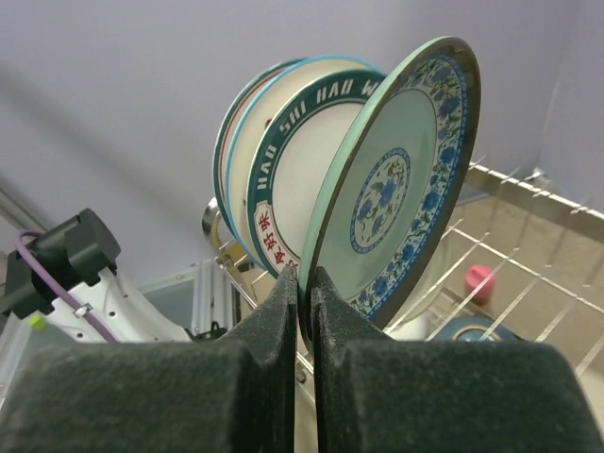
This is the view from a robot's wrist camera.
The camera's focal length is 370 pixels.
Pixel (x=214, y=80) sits 58.4 cm from the camera.
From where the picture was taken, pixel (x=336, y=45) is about 58.4 cm away.
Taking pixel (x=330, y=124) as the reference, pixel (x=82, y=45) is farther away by 21.4 cm.
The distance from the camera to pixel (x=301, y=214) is 31.1 cm.
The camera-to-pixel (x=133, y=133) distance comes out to 62.0 cm.
